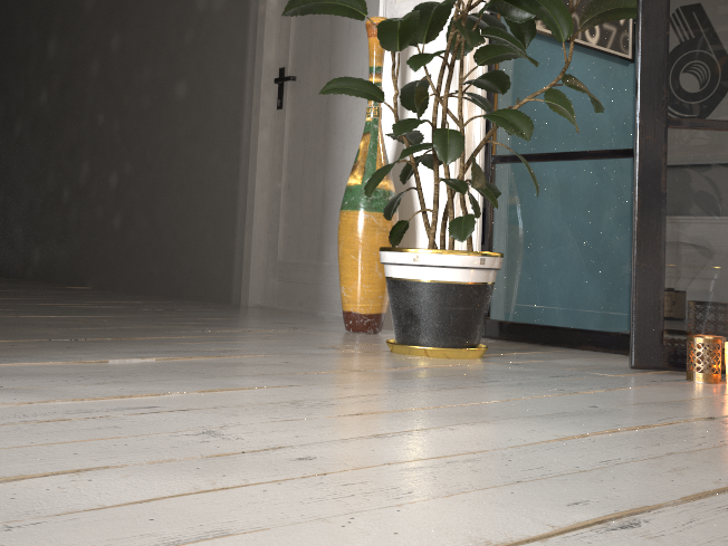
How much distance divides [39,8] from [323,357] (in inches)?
194

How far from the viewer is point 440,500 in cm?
112

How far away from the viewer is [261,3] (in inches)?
189

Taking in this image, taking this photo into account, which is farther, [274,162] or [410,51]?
[274,162]

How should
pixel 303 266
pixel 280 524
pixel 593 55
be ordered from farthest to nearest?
1. pixel 303 266
2. pixel 593 55
3. pixel 280 524

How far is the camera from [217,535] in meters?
0.95

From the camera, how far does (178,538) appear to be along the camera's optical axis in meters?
0.93

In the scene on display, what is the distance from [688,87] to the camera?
2614mm

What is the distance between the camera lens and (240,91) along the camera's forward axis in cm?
484

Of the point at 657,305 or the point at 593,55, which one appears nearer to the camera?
the point at 657,305

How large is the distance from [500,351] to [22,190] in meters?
4.53

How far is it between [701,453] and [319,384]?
2.66 feet

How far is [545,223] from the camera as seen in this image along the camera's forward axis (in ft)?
11.1

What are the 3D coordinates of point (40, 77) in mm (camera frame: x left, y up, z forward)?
(2175, 1307, 6495)

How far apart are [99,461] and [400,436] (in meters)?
0.47

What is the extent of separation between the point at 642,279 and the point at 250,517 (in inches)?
71.4

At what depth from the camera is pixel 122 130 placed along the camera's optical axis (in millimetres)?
5675

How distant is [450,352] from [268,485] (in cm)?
162

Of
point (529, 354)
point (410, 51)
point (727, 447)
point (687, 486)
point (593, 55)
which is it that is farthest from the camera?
point (410, 51)

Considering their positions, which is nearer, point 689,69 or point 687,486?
point 687,486

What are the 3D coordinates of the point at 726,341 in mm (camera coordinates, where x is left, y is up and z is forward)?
(-939, -173, 2623)

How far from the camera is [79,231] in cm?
599

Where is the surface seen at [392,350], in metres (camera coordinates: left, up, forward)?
(-0.08, -0.21, 2.84)
